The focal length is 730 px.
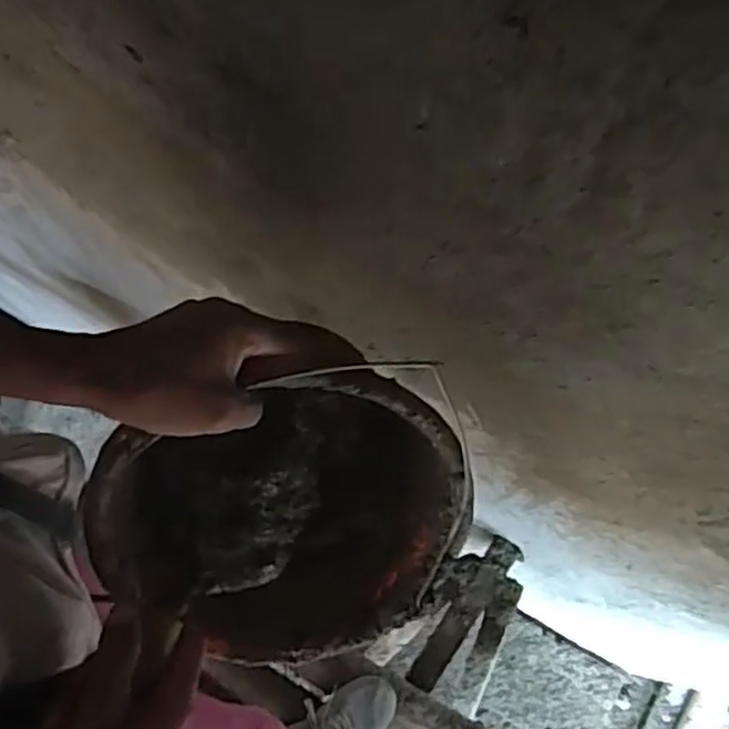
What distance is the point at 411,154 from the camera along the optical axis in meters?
0.453

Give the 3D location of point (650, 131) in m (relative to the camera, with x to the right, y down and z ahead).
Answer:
(0.129, -0.105, 0.331)

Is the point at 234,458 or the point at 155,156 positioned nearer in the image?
the point at 234,458

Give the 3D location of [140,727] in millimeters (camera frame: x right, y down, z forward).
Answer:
(-127, 205, 414)

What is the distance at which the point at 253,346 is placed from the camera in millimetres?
401

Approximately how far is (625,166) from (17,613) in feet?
1.462

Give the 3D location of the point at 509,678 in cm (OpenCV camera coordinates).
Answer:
(51.0, 110.9, 258.9)

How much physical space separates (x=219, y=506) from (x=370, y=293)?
0.255 meters

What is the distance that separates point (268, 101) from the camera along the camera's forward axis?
1.602 ft

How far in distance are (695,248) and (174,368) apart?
280mm

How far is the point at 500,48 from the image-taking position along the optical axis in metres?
0.341

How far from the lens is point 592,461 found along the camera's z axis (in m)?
0.780

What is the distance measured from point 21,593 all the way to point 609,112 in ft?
1.476

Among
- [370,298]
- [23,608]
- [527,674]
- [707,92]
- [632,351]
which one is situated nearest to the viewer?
[707,92]

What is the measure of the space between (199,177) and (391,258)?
205mm

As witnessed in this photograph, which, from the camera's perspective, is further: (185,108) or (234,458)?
(185,108)

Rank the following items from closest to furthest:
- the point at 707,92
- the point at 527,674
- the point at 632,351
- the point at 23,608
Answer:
the point at 707,92 → the point at 23,608 → the point at 632,351 → the point at 527,674

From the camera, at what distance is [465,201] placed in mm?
466

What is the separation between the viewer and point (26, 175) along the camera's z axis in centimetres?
101.5

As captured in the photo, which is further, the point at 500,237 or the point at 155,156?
the point at 155,156

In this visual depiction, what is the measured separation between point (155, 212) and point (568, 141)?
57.4 cm

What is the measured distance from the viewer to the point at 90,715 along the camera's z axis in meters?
0.418

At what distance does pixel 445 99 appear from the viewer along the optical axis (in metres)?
0.394
